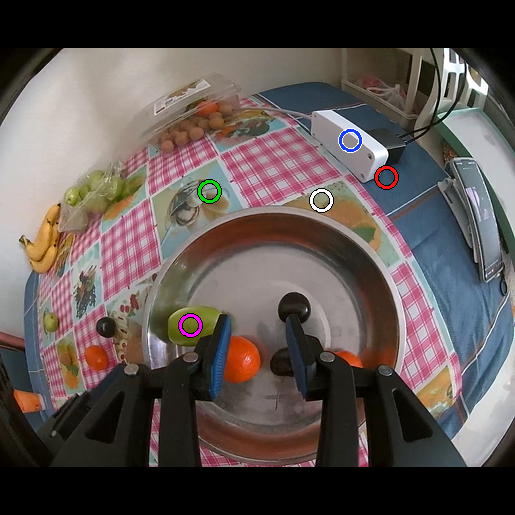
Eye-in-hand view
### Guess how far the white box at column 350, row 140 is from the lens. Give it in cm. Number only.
17.4

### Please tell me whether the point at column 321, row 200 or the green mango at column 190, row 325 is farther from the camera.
point at column 321, row 200

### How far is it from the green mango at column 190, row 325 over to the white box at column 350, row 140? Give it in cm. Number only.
25.6

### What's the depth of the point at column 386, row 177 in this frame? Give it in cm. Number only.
19.3

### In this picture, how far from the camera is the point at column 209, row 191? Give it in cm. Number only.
23.5

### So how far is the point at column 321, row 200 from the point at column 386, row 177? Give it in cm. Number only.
10.5

